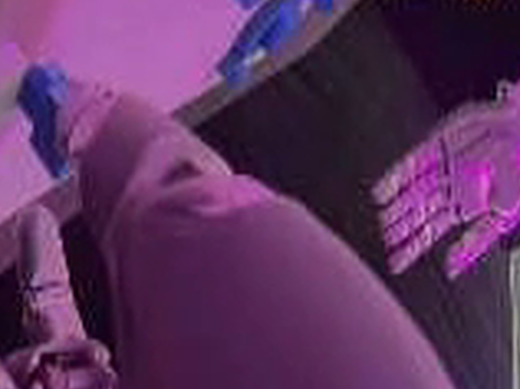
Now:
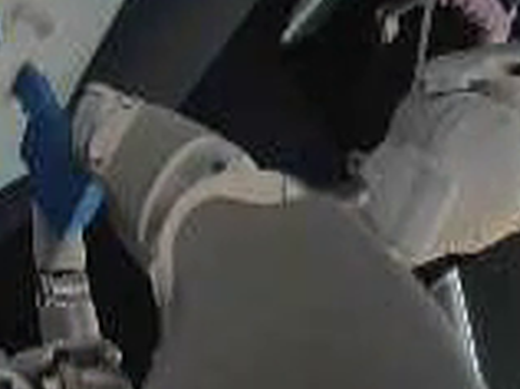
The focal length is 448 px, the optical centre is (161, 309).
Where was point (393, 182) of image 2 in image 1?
out of view
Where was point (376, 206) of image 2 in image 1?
out of view
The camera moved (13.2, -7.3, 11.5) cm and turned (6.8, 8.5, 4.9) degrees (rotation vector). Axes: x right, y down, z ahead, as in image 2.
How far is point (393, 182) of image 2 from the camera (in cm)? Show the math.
In image 1: out of view, so can't triangulate
Depth by eye ~ 23.5 cm
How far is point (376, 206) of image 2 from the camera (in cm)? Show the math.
In image 1: out of view, so can't triangulate
Depth by eye ~ 24.2 cm
